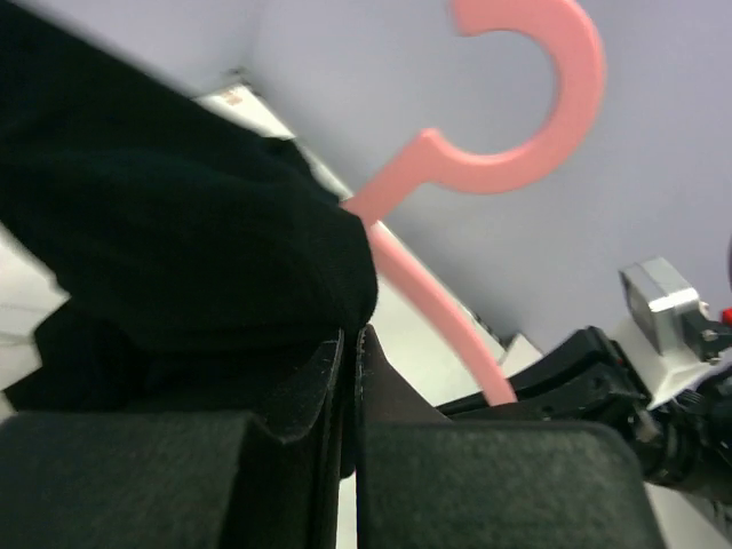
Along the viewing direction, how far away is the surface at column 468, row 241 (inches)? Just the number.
31.1
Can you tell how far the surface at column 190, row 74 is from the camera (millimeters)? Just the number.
756
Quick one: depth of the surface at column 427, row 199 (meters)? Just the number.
0.791
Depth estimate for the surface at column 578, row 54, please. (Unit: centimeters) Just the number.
16.1
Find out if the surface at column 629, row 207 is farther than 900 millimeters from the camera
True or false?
false
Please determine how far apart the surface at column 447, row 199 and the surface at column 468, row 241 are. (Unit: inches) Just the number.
3.3
